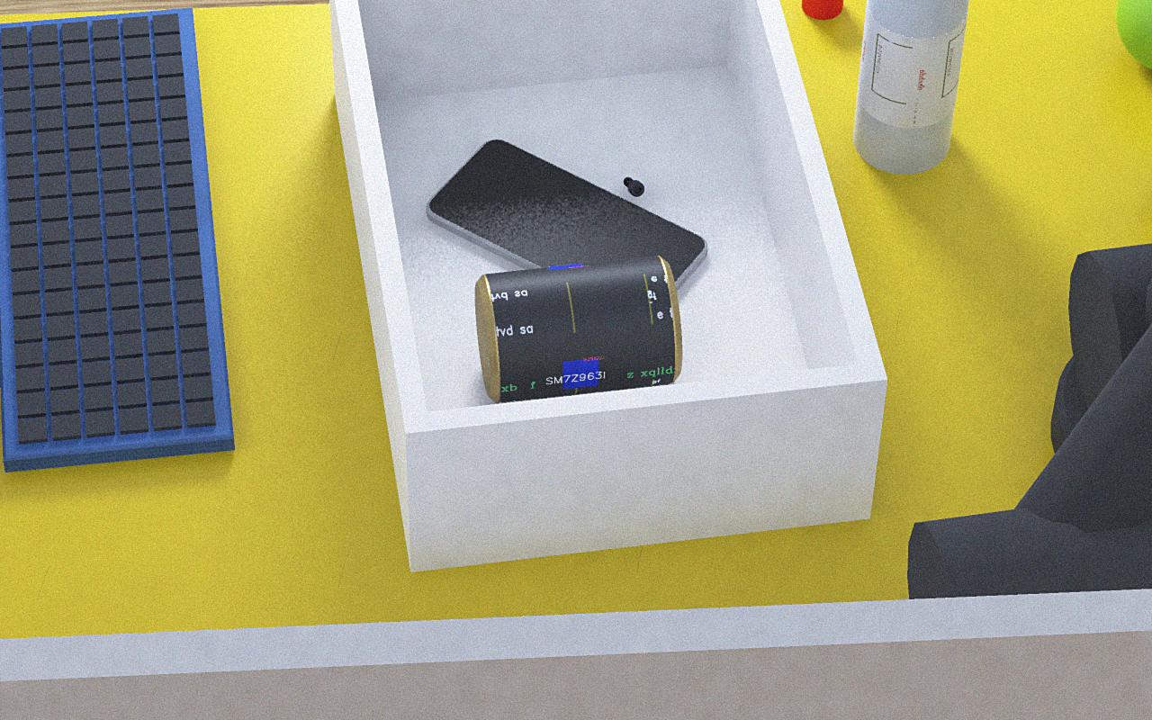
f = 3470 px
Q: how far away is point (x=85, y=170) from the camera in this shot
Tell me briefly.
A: 2.10 m from the camera.
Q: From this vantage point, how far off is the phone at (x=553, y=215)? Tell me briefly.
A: Close to 2.08 m.
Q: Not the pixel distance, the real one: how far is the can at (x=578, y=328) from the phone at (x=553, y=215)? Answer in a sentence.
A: They're about 0.15 m apart.
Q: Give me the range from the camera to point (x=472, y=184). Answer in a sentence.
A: It's about 2.10 m away.
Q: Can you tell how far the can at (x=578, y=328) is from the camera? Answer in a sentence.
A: It's about 1.95 m away.
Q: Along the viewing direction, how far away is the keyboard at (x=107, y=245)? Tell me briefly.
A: 2.06 m from the camera.
